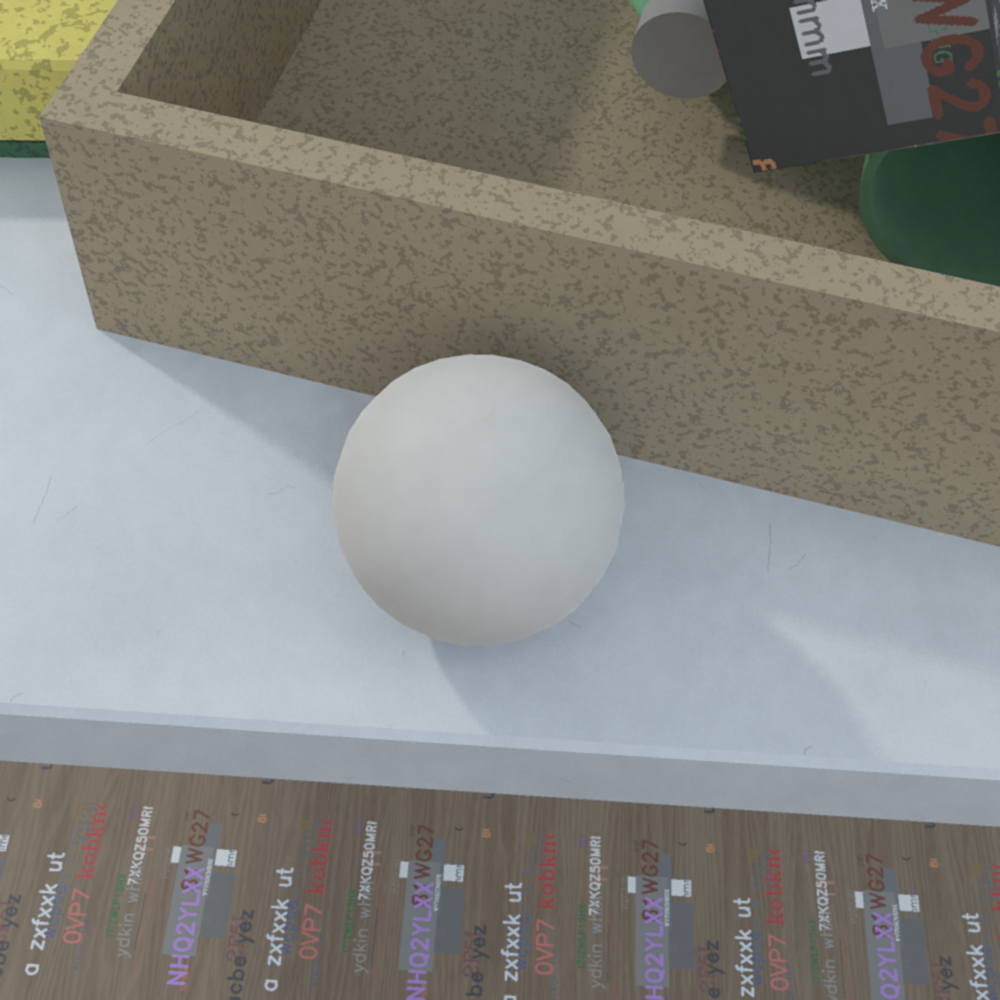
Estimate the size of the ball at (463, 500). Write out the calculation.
True span ≈ 6.5 cm
Edges: (333, 500), (624, 500)
Span in pixels = 624 - 333 = 291 px
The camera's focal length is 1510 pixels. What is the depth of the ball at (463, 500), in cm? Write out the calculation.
Distance from the camera = focal length · true span / span in pixels = 1510 · 6.5 / 291 = 33.7 cm
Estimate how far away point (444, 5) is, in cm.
49.7
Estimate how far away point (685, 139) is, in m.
0.465
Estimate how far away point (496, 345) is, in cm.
37.6
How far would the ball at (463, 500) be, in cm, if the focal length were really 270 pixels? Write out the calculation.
Distance from the camera = focal length · true span / span in pixels = 270 · 6.5 / 291 = 6.0 cm
